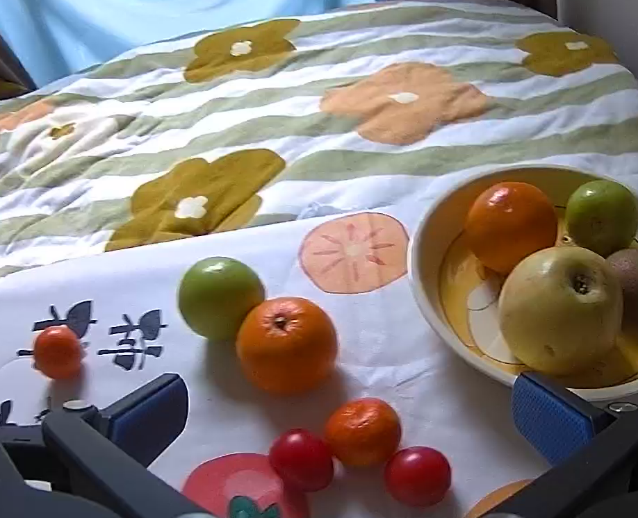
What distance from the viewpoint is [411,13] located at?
1114mm

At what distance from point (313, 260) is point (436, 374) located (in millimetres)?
131

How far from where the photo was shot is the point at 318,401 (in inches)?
11.68

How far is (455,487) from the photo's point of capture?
245 millimetres

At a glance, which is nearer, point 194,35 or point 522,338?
point 522,338

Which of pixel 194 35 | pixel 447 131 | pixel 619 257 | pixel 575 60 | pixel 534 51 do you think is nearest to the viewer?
pixel 619 257

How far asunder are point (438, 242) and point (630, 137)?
57.4cm

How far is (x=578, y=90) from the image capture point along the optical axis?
2.680 feet

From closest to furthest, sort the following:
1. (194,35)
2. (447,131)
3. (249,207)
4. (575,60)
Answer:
(249,207), (447,131), (575,60), (194,35)

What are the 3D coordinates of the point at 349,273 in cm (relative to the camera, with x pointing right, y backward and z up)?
(2.2, -36.4, -1.1)

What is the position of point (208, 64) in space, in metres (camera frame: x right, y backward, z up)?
(-0.258, -1.123, 0.447)

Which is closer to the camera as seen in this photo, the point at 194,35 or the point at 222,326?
the point at 222,326

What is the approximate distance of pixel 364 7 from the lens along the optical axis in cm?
120.4

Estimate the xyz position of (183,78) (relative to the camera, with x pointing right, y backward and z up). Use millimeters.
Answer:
(-312, -1110, 410)

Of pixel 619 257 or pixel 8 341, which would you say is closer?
pixel 619 257

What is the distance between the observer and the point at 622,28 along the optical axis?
40.55 inches

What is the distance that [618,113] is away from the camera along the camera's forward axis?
736 mm

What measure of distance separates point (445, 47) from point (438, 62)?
0.069 m

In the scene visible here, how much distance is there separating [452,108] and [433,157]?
0.480ft

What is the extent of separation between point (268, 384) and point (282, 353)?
2.2 cm

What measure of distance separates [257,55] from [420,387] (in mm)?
988

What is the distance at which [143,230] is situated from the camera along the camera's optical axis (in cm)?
76.1

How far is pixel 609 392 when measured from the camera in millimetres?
228
